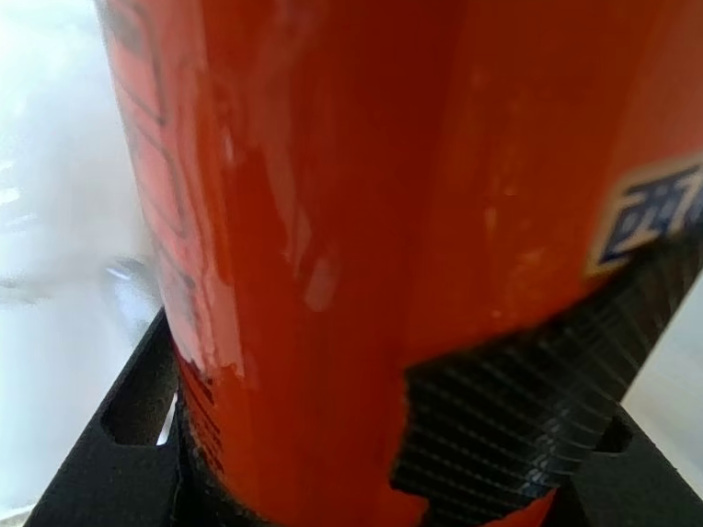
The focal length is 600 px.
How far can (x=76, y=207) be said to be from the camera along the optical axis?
14.28 inches

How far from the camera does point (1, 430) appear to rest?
16.66 inches

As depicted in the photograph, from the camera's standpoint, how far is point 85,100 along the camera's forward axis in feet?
1.095

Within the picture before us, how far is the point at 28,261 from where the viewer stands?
368 millimetres

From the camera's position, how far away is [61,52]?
0.316 meters

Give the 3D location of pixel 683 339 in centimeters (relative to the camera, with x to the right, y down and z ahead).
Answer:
(25.0, 5.9, 47.4)

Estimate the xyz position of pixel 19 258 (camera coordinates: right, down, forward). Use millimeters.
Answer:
(-213, -3, 365)

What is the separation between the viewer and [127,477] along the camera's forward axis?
0.070 metres

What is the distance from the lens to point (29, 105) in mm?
323

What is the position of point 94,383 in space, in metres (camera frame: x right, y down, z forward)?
(-0.195, 0.091, 0.432)

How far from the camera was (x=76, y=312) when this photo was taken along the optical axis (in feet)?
1.305

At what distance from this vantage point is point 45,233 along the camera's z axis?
0.363 meters
